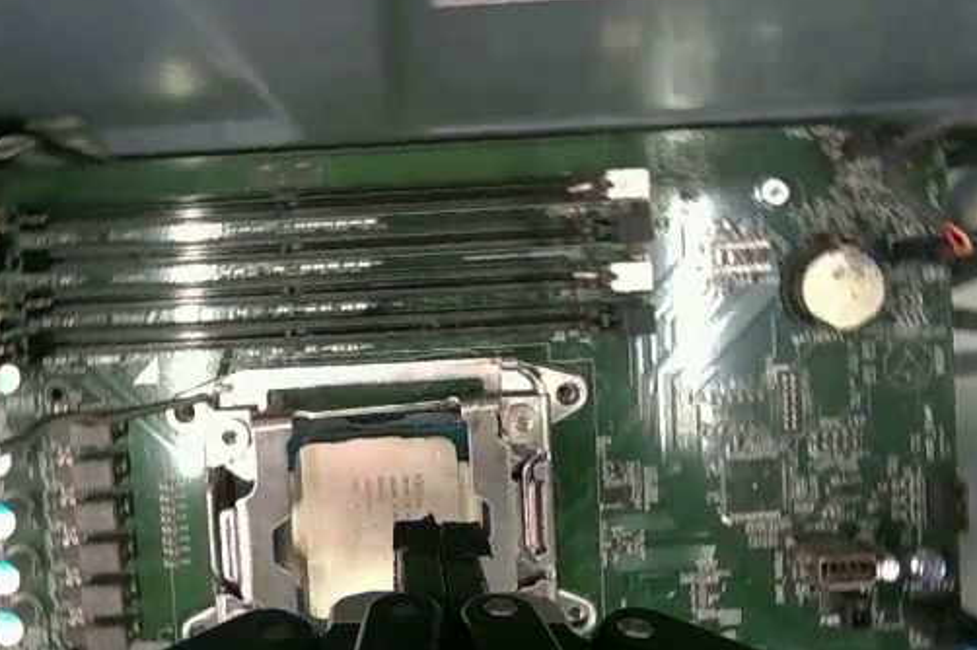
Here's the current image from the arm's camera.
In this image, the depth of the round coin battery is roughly 7 inches.
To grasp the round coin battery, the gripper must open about 1 inch.
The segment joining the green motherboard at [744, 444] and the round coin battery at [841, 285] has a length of 2 inches.
